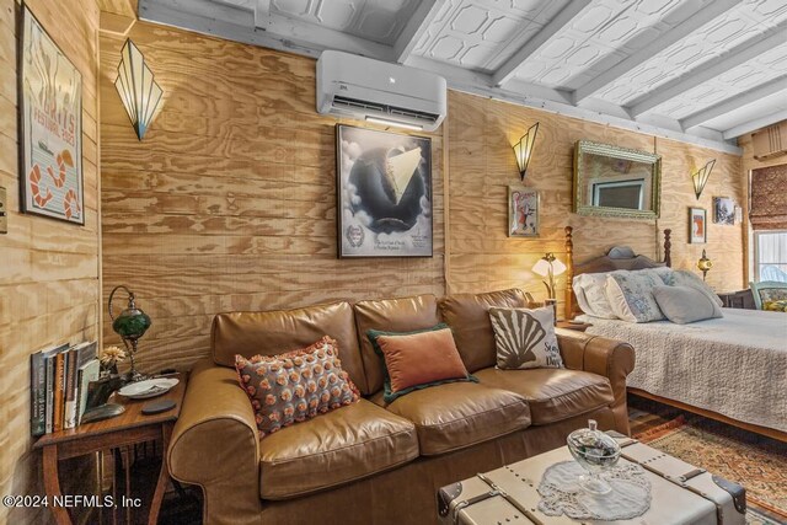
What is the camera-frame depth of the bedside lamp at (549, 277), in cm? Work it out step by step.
Edges: (534, 264), (555, 298)
Actual span parallel to the image plane ~ 34.7 cm
Span in the image = sqrt((555 - 534)**2 + (298 - 264)**2) = 40 px
Focal length ~ 390 px
Distance = focal length * actual span / span in the image = 390 * 34.7 / 40 = 338.3 cm
